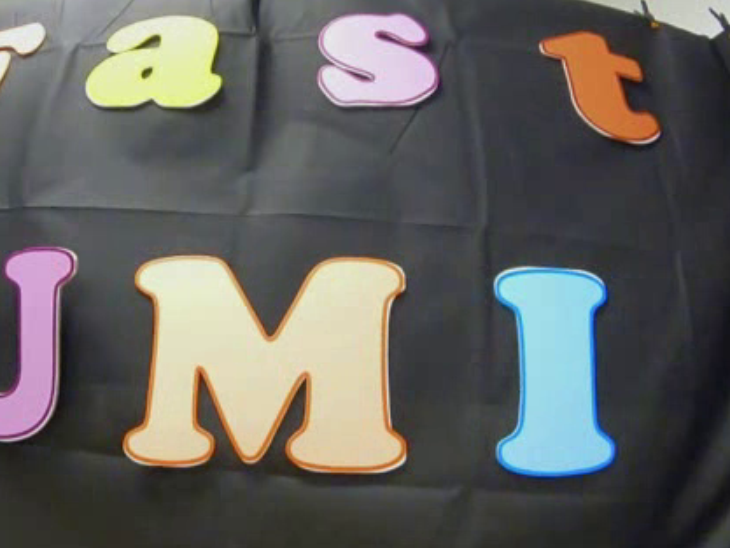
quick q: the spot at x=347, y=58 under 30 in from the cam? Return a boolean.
false
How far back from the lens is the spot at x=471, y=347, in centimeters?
72.4 cm
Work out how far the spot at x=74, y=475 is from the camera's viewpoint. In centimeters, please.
63.0 cm
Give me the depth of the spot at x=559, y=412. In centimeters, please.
69.1 cm
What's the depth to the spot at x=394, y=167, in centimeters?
84.8 cm
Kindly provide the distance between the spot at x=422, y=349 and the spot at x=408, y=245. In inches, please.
6.6 in
